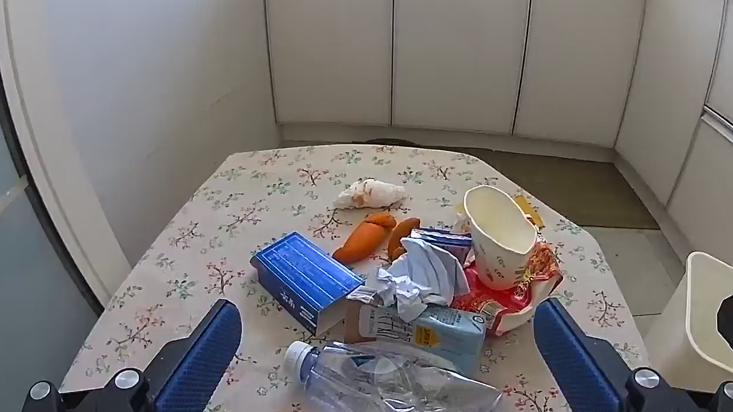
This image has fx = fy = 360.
- Does the dark blue box located at [306, 280] surpass 0.04 m in width? Return a boolean.
- true
- I want to know how far the white bin located at [674, 353] is from the dark blue box located at [306, 280].
- approx. 0.449 m
- checking depth order, the dark blue box located at [306, 280] or the crushed plastic bottle located at [387, 388] nearer the camera?
- the crushed plastic bottle
- How far from the camera would you say the white bin located at [674, 353] is?
- approx. 0.315 m
